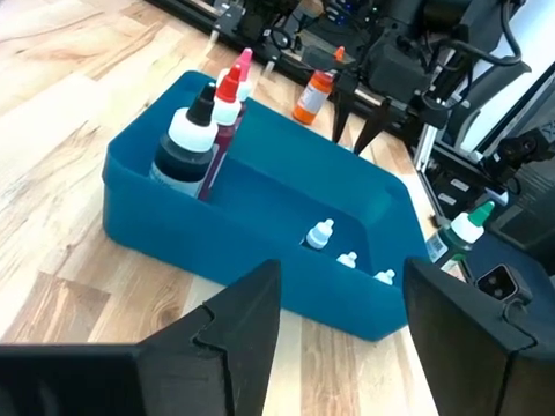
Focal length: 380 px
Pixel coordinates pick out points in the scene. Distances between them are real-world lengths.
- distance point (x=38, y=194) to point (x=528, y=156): 87 centimeters
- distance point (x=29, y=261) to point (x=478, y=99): 262 centimeters
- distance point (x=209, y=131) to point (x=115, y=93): 22 centimeters
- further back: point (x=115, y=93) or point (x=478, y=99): Point (x=478, y=99)
